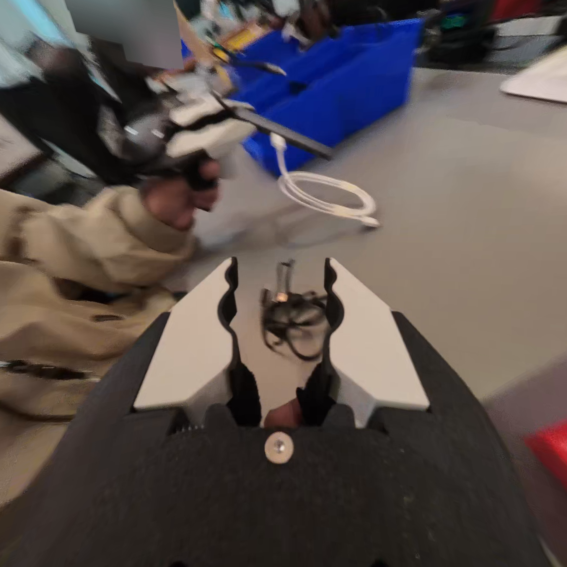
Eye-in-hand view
deeper object, the spot at pixel <164, 318> vs the spot at pixel <411, 233>	the spot at pixel <411, 233>
the spot at pixel <376, 272> observed depth	0.249 meters
distance from the spot at pixel <92, 179> to the spot at pixel <185, 470>	3.256 meters
